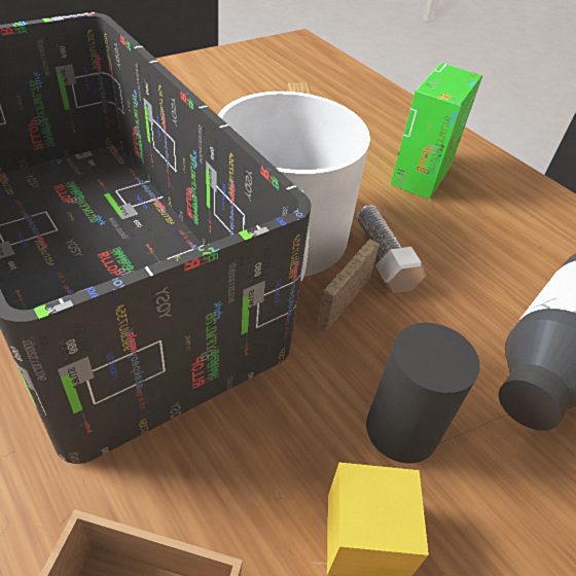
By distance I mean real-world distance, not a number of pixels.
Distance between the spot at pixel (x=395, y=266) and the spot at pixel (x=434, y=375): 0.115m
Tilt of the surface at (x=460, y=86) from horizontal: 0 degrees
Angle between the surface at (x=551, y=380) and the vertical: 83 degrees
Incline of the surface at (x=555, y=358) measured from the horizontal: 32 degrees
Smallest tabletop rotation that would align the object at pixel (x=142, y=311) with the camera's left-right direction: 55 degrees
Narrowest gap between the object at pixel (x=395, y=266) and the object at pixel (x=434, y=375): 0.074m
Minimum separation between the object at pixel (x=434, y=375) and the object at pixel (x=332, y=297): 0.052m
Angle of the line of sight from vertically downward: 44 degrees
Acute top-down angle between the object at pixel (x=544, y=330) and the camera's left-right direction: 49 degrees
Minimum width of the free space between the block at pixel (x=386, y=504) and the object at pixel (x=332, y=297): 0.097m
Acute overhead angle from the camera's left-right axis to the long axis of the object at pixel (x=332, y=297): 56 degrees
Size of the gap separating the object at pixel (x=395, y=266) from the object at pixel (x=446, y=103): 0.055m
